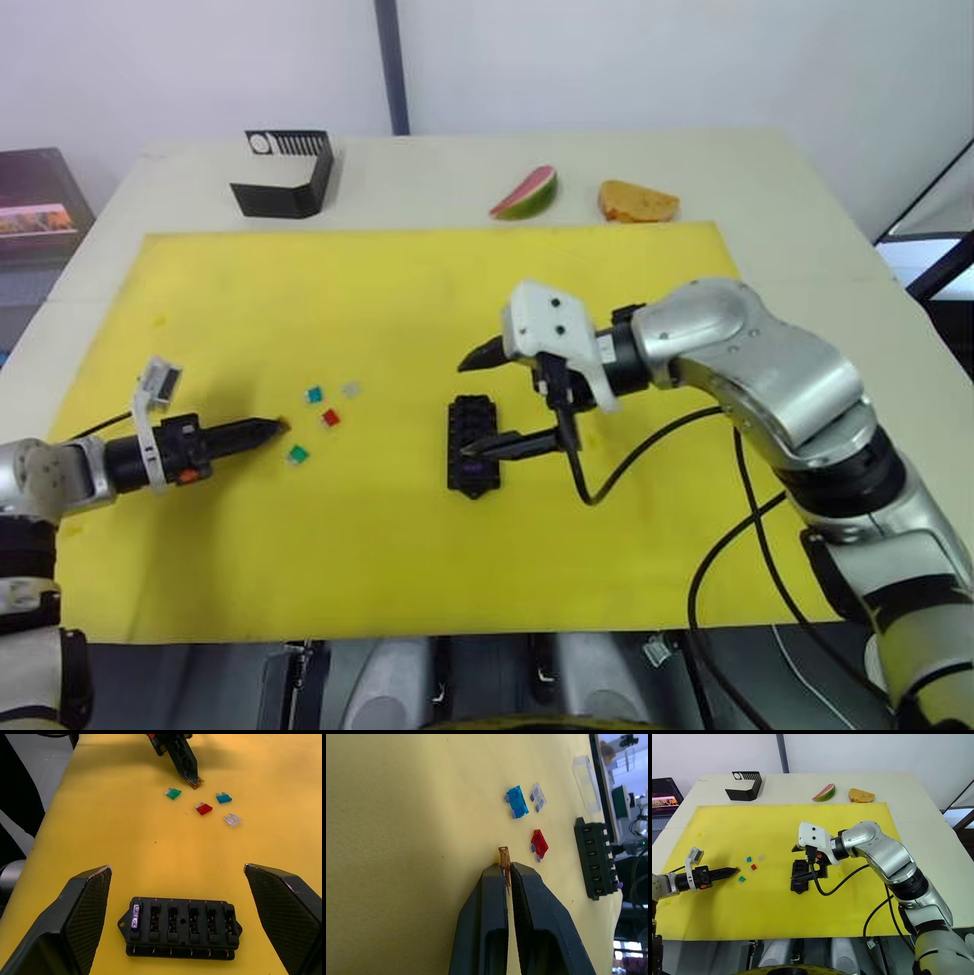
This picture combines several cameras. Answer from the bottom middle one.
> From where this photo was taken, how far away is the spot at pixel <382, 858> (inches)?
about 2.4 in
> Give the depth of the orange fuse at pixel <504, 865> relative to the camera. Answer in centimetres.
about 10.3 cm
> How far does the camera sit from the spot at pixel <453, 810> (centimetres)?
about 8.8 cm
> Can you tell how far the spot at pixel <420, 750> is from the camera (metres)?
about 0.079 m
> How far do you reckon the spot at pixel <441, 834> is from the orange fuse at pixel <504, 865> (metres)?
about 0.038 m
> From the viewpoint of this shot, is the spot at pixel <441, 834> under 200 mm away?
yep
